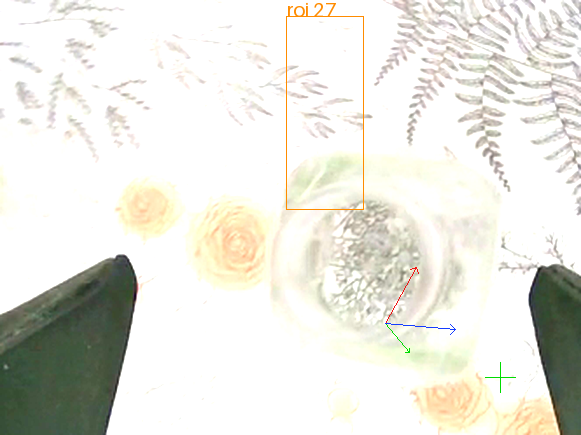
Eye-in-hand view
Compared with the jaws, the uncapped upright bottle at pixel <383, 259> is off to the right.
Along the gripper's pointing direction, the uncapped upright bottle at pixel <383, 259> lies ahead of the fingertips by 8 cm.
